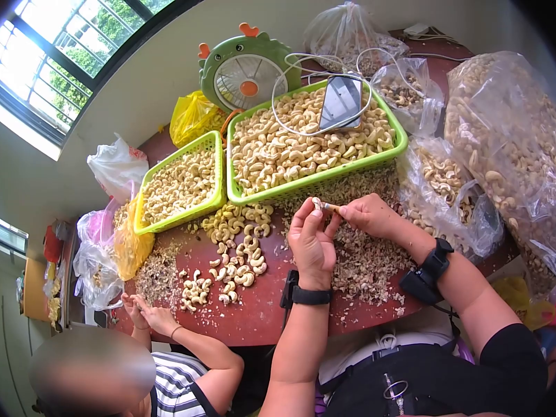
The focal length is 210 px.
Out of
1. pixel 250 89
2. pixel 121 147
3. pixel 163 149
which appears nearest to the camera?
pixel 250 89

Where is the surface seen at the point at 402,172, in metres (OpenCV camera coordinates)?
(0.222, -0.066, 0.333)

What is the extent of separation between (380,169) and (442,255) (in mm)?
199

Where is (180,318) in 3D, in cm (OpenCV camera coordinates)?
(-24.0, 27.2, 44.0)

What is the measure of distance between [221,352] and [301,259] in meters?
0.25

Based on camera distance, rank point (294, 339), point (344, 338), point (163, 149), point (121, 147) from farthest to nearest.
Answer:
1. point (163, 149)
2. point (121, 147)
3. point (344, 338)
4. point (294, 339)

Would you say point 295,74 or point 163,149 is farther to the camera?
point 163,149

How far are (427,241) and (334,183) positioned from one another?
206 millimetres

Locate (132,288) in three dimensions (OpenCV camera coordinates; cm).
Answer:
(-47.5, 25.7, 54.5)

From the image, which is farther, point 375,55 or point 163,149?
point 163,149

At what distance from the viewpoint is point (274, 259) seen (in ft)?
1.35

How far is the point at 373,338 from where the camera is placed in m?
0.34

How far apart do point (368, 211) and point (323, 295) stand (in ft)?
0.46

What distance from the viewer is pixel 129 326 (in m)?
0.52

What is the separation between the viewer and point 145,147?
2.957 feet

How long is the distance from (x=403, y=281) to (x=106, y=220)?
1.03 m

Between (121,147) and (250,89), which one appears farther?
(121,147)

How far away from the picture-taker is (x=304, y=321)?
0.29 metres

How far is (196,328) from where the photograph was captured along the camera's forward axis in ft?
1.34

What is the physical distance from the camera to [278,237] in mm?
430

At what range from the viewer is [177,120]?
2.029 feet

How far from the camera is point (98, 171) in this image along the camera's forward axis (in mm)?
637

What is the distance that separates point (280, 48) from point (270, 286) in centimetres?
50.2
